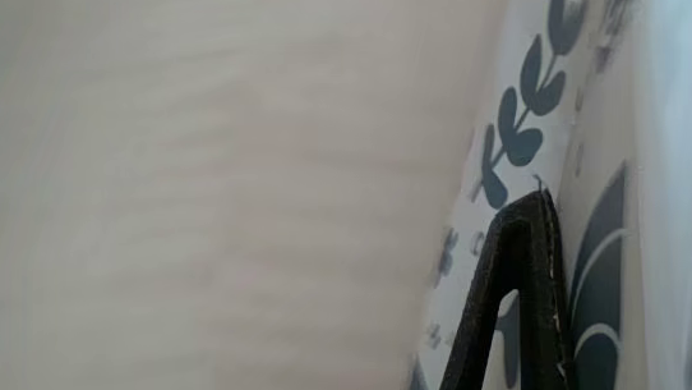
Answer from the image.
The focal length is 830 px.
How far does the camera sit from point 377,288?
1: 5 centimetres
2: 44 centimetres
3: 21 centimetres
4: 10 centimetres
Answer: 3
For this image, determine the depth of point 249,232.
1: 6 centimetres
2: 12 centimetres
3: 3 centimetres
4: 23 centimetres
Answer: 4
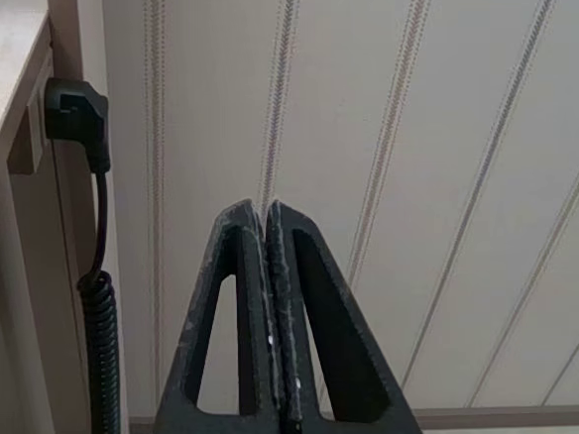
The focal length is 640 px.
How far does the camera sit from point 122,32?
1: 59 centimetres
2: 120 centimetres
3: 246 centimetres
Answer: 1
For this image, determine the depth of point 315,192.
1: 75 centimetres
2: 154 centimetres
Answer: 1
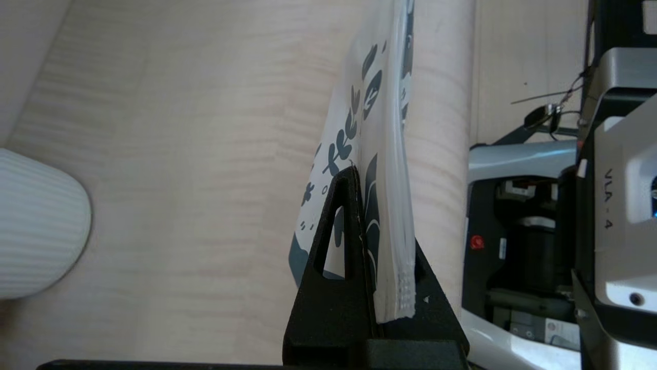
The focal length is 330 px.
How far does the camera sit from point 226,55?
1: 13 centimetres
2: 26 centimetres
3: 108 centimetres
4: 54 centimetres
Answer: 2
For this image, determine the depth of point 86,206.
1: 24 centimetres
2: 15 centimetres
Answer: 1
